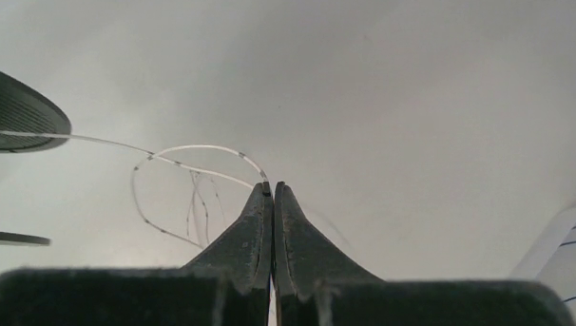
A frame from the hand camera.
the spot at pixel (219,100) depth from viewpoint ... 447 millimetres
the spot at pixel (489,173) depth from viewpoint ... 367 millimetres
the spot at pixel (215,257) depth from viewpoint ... 84 millimetres
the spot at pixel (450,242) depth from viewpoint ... 362 millimetres
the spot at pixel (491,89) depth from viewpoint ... 384 millimetres
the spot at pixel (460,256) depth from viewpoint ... 357 millimetres
